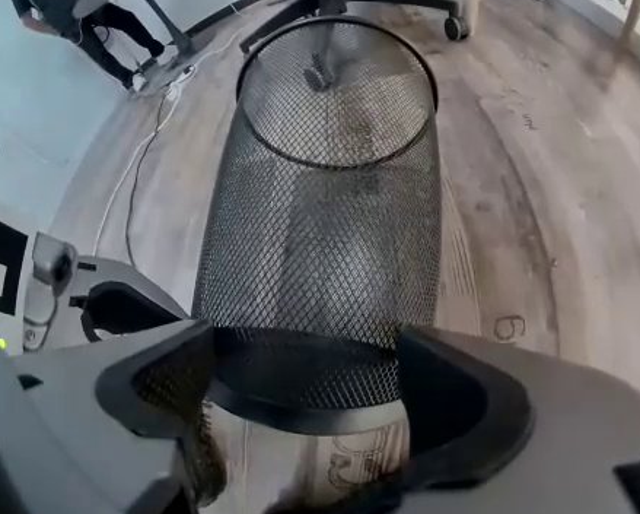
- measured depth of the spot at (168, 38): 109 cm
- viewer distance to the spot at (318, 167): 10 cm
- measured distance the spot at (133, 253) to the spot at (168, 38): 215 cm
- the spot at (318, 167) to the spot at (196, 123) dist: 69 cm
